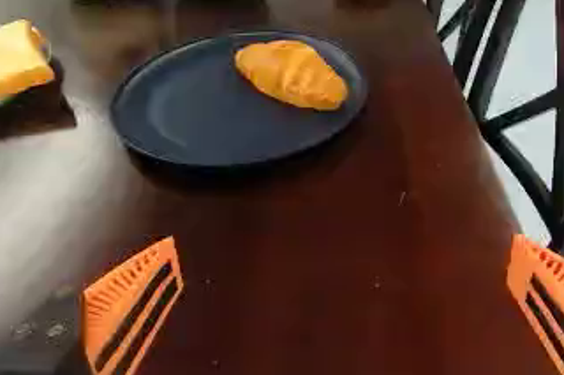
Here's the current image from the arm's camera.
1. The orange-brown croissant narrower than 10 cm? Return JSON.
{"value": true}
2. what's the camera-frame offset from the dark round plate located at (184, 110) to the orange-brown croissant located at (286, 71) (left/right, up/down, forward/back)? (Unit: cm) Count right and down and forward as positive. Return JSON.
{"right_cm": 10.4, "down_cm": -3.7, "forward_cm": -0.8}
